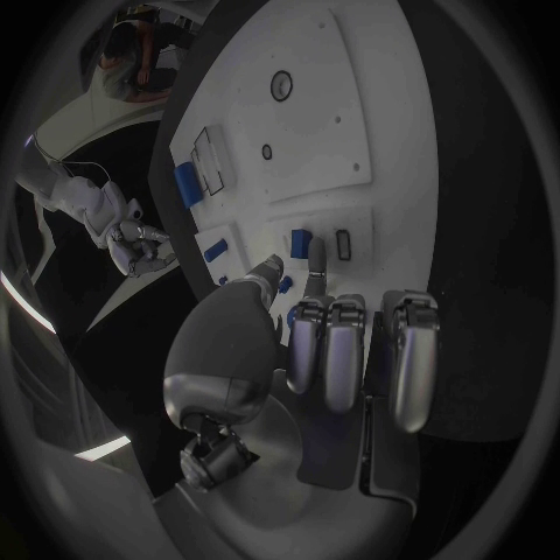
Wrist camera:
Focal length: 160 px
Where along the depth axis is the small blue peg located at x=301, y=244, counting from the camera?
Options: 14.1 cm | 3.9 cm | 7.4 cm | 2.1 cm
=> 14.1 cm
How much farther than point x=411, y=151 is point x=386, y=189 from the camera?
Options: 2.4 cm | 1.1 cm | 0.5 cm
=> 2.4 cm
Need the farther of point x=233, y=189 and point x=251, y=133 from the camera.
Options: point x=251, y=133 | point x=233, y=189
=> point x=233, y=189
Let me know the depth of point x=352, y=135.
Options: 5.1 cm | 14.7 cm | 8.6 cm | 3.0 cm
=> 8.6 cm
Which sits in front relative to the camera, point x=298, y=169 or point x=275, y=218?
Options: point x=298, y=169 | point x=275, y=218
=> point x=298, y=169
Tell me how far it is between point x=411, y=151 and the small blue peg located at x=301, y=244.
Options: 21.3 cm | 10.7 cm | 42.1 cm
=> 10.7 cm
